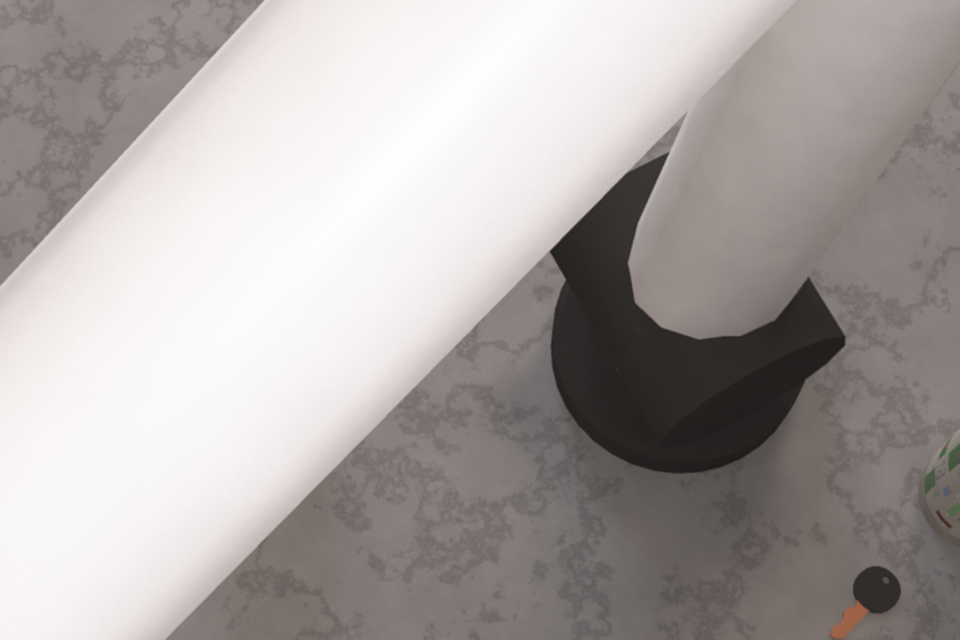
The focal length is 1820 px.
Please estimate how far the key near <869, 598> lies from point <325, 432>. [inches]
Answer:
Approximately 24.4 inches.
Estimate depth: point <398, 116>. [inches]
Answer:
The depth is 13.4 inches.
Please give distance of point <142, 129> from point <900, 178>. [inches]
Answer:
It's about 16.6 inches.
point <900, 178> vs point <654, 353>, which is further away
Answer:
Looks like point <900, 178>.
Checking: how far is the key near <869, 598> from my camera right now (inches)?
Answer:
36.6 inches.
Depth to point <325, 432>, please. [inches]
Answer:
Around 14.4 inches.
